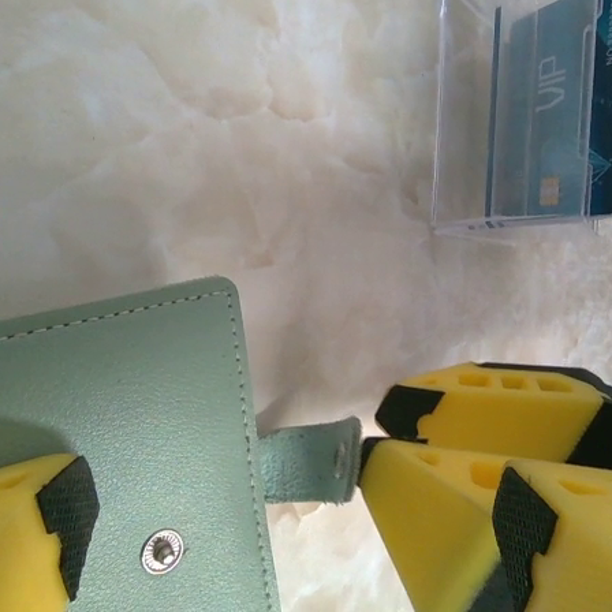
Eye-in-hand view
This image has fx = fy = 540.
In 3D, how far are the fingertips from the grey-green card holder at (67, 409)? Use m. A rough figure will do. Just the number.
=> 0.04
